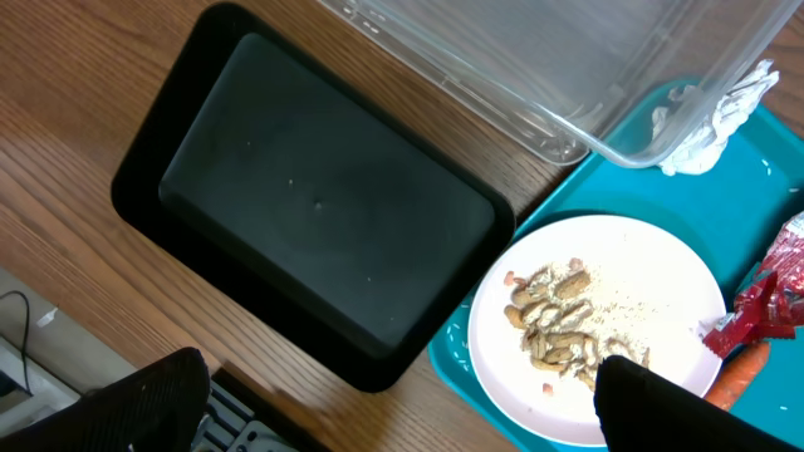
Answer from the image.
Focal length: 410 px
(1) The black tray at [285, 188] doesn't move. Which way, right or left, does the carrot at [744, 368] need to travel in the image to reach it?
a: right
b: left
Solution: b
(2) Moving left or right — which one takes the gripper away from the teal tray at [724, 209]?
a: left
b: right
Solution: a
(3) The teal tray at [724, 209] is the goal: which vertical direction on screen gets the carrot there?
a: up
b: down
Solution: a
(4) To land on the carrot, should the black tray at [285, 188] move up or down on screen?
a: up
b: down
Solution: b
